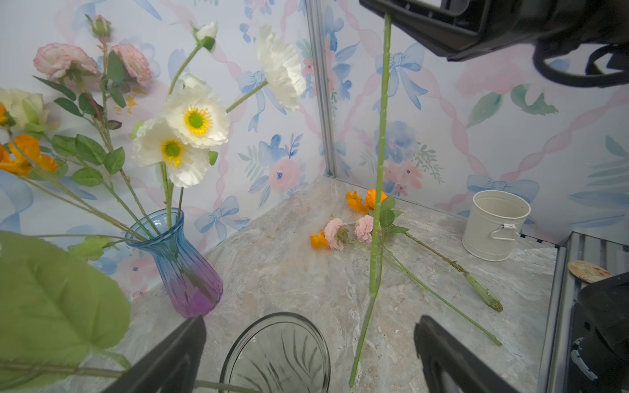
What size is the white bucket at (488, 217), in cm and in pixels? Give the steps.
Real size ≈ 14.7 cm
Edges: (483, 259), (506, 192)
Size in the image = sqrt((506 - 483)^2 + (259 - 192)^2) = 71 px
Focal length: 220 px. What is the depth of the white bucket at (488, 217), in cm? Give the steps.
Distance from the camera = focal length * real size / size in the image = 220 * 14.7 / 71 = 45.5 cm
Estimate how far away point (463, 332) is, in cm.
38.5
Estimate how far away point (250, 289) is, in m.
0.534
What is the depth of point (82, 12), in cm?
41.0
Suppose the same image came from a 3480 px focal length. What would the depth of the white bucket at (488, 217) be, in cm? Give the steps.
Distance from the camera = focal length * real size / size in the image = 3480 * 14.7 / 71 = 720.5 cm
